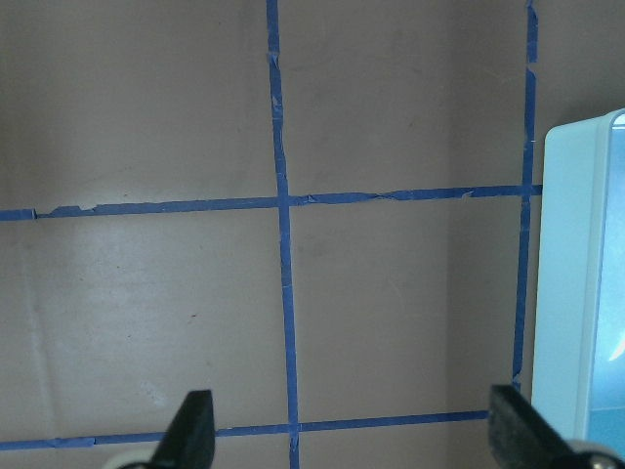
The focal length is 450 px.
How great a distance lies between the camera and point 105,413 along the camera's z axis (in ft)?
1.526

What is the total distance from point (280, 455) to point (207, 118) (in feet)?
1.161

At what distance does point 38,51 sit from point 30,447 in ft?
1.287

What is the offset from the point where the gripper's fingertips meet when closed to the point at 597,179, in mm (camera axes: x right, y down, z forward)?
(207, -100, 191)

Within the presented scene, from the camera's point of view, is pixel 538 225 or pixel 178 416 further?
pixel 538 225

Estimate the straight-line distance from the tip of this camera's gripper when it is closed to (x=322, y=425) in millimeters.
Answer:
350

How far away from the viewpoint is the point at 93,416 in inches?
18.32

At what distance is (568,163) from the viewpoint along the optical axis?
0.392m

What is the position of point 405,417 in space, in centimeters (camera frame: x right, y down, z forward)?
(9.7, 19.4, 48.2)

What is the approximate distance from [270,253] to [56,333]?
22.7 centimetres

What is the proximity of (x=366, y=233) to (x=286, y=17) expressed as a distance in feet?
0.688

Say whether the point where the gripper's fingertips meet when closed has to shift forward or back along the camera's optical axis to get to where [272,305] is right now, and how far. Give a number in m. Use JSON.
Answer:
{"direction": "forward", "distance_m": 0.292}

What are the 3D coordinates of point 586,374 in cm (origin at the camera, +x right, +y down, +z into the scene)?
(22.7, 11.7, 37.8)

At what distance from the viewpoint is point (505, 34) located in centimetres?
41.4

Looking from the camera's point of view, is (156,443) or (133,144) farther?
(156,443)

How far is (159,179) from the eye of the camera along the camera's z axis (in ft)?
1.390

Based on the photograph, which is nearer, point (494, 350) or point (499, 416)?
point (499, 416)

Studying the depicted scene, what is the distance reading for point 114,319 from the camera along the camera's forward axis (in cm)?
44.7

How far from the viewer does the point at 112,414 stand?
46.6 cm

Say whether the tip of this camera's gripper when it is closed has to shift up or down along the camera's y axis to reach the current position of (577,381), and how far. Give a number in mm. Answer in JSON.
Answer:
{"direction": "down", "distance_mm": 70}

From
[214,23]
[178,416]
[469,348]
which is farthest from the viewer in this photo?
[469,348]

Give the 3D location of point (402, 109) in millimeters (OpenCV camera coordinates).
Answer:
(82, -116, 423)

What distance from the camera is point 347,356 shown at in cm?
46.6

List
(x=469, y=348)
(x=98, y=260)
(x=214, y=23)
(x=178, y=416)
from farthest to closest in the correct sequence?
(x=469, y=348) → (x=98, y=260) → (x=214, y=23) → (x=178, y=416)

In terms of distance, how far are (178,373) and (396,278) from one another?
0.241 meters

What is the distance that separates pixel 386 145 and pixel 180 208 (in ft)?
0.668

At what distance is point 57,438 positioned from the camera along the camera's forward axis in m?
0.468
